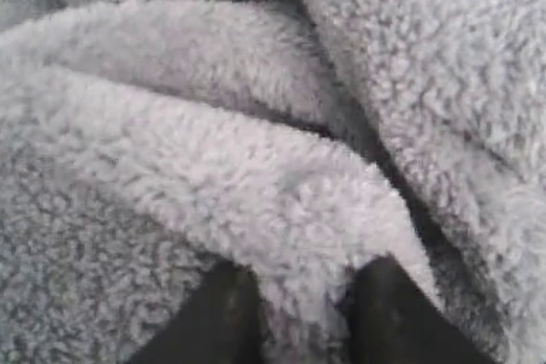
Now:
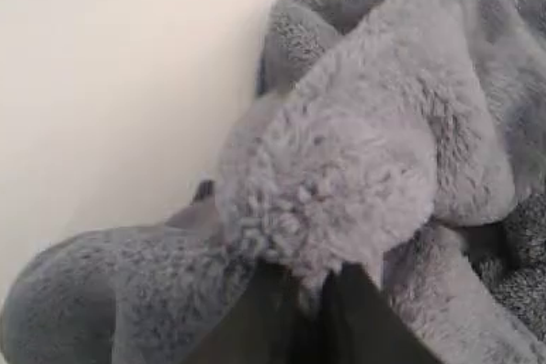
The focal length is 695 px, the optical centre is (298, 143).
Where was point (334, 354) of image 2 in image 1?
on the gripper
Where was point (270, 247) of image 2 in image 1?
moved
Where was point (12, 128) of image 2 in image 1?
out of view
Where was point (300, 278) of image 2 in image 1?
on the gripper
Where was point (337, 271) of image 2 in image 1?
on the gripper
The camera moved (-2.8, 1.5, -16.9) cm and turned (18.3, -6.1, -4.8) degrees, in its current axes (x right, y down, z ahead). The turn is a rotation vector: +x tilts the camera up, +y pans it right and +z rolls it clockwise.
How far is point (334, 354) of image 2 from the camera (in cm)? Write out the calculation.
In image 1: it moves with the camera, so can't triangulate
Depth by eye ≈ 8.6 cm
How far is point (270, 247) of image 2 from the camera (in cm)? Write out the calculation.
In image 1: it moved, so can't triangulate
Depth by eye ≈ 11.9 cm
